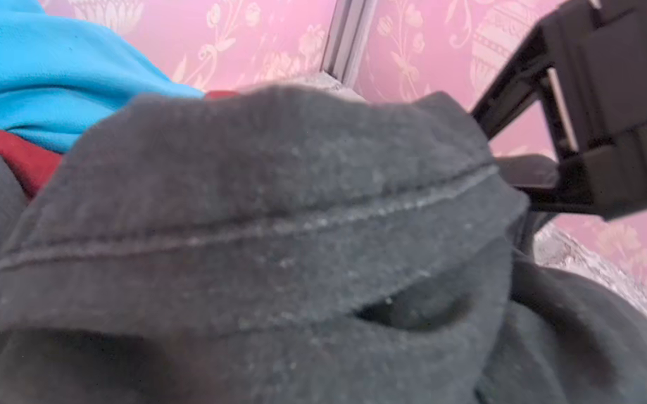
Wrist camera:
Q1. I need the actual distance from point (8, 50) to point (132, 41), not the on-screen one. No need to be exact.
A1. ~19 cm

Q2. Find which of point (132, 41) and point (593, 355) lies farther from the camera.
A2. Point (132, 41).

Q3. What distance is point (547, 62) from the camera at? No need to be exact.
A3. About 16 cm from the camera.

